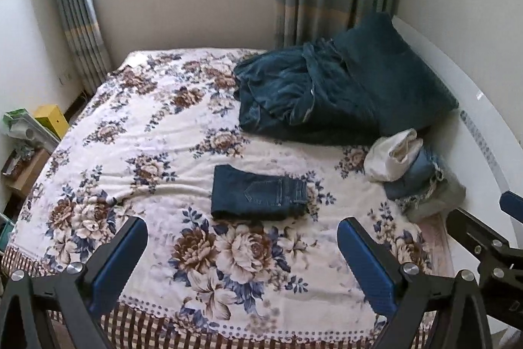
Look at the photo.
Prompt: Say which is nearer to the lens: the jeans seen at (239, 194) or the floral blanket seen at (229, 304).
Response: The floral blanket

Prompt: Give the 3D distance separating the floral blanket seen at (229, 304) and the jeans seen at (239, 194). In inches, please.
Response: About 14.2 inches

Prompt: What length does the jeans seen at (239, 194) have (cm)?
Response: About 32.2 centimeters

